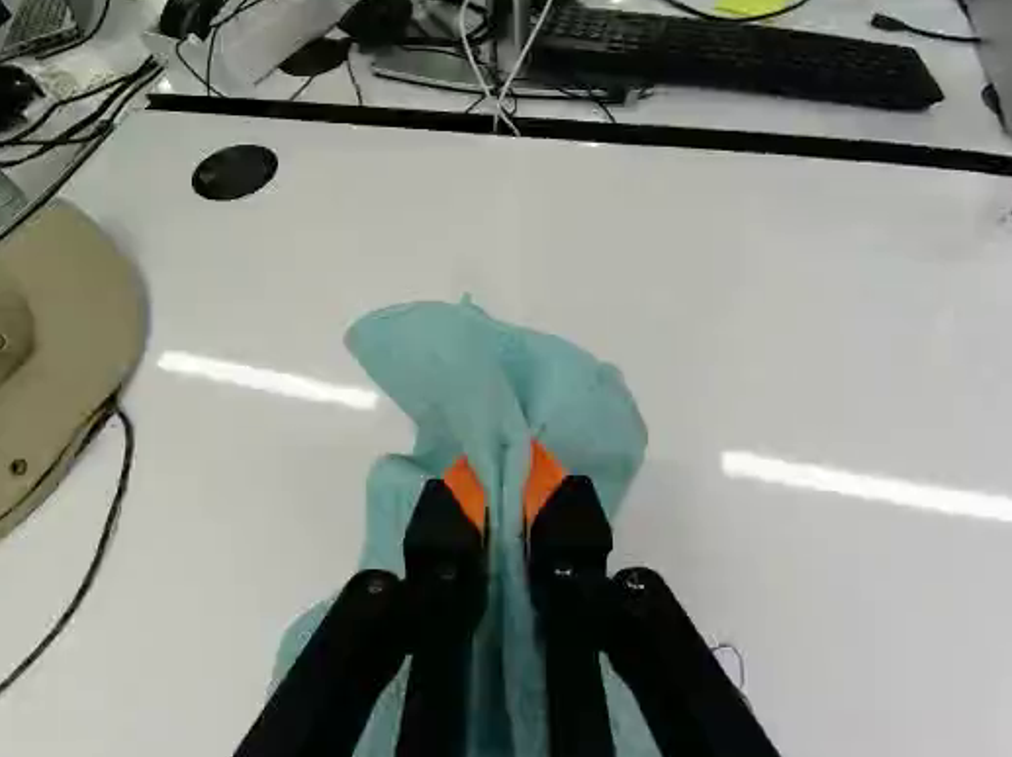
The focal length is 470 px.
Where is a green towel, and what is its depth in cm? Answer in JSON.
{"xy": [502, 368], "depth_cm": 16.4}
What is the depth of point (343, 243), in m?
0.44
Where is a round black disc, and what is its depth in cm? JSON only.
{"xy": [233, 169], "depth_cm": 49.4}
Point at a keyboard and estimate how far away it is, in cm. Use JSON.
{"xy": [748, 59], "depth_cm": 49.4}
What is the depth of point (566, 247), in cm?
42.0
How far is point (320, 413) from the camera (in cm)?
35.1
